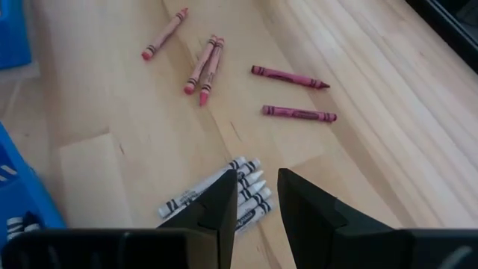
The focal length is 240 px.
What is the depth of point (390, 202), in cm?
22.9
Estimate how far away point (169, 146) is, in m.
0.215
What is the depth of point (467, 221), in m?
0.235
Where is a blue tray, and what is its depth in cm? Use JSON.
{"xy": [16, 55], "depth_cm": 20.9}
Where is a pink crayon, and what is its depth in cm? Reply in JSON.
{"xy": [306, 81], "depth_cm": 27.2}
